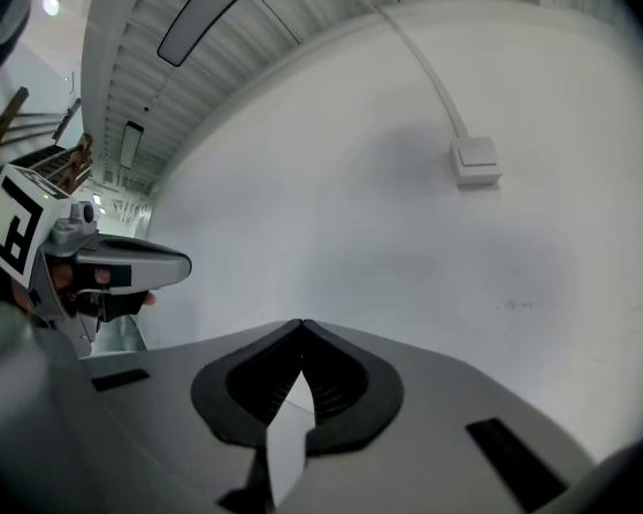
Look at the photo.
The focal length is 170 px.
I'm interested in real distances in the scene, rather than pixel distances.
Q1. What is the distance between the point at [151, 275] and the point at [445, 186], measured point to point?
A1. I'd say 464 mm.

Q2. From where this photo was taken, how far away is the point at [151, 275]?
A2. The camera is 109 mm from the point at [151, 275].

Q3. In terms of distance from the camera, does the point at [362, 244] exceed the point at [299, 115]? (Y/N)
A3. N

